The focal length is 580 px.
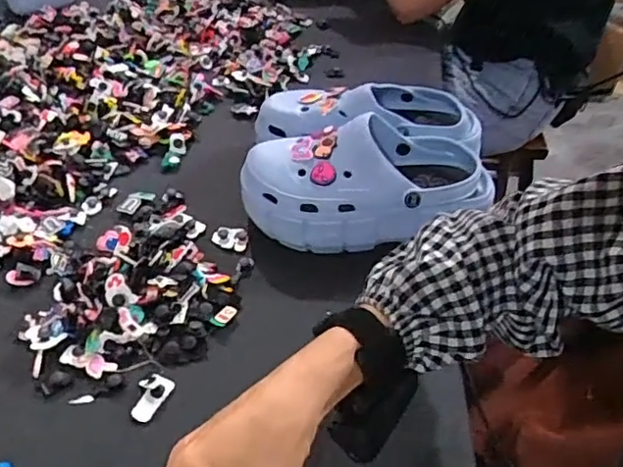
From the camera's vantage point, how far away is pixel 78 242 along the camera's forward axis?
0.60 metres

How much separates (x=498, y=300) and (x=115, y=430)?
0.31 meters

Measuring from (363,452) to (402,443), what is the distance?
89 mm

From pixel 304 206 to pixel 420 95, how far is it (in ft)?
0.77

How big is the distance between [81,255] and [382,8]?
0.73 m

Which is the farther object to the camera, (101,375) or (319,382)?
(101,375)

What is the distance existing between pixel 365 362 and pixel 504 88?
90.2 cm

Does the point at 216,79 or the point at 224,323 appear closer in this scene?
the point at 224,323

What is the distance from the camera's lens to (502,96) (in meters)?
1.12

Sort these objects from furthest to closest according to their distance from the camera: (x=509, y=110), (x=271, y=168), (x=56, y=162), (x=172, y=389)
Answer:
1. (x=509, y=110)
2. (x=56, y=162)
3. (x=271, y=168)
4. (x=172, y=389)

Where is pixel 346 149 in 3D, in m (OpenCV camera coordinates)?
(0.035, -0.083, 0.573)

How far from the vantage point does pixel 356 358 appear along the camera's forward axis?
35.6cm

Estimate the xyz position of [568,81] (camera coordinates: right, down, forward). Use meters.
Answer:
(0.496, -0.292, 1.116)

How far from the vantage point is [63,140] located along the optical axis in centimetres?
69.2

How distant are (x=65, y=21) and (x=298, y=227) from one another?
2.040 feet

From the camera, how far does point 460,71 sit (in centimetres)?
119.9

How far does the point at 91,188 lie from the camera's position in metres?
0.66

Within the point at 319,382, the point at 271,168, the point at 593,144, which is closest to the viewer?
the point at 319,382

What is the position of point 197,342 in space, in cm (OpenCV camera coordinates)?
(-10.2, 9.8, 51.8)

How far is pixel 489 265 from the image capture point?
40.0 centimetres

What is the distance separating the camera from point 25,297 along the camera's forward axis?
1.825 ft

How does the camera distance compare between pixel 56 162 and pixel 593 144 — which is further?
pixel 593 144

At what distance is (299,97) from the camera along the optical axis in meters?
0.67
